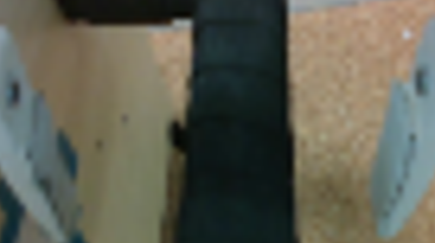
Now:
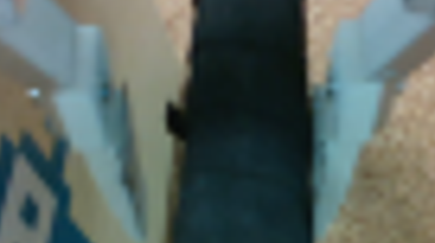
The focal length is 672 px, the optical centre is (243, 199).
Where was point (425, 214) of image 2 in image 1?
[400, 239]
